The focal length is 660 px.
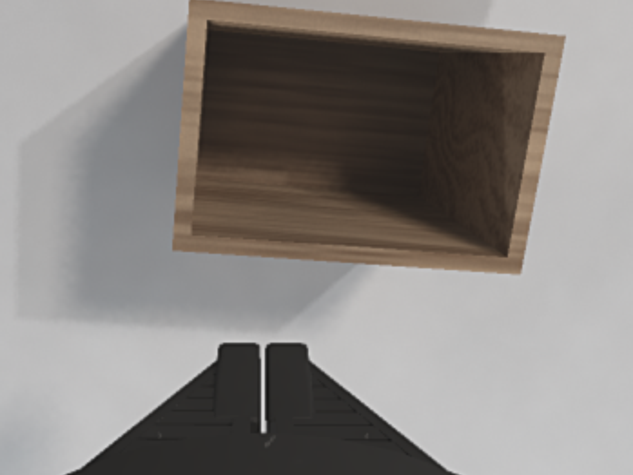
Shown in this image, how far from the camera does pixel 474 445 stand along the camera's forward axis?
30.3cm

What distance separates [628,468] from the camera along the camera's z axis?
0.32 m

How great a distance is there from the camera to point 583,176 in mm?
276

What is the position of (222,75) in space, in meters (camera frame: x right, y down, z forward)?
(-0.035, -0.060, 0.239)

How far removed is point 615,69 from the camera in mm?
265

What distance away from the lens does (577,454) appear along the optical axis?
12.28 inches

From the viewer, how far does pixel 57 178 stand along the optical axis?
24.2 cm

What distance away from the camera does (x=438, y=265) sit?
0.607 feet

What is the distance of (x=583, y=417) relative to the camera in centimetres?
30.7

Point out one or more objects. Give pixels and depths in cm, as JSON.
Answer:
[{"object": "bin", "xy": [360, 138], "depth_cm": 25.4}]
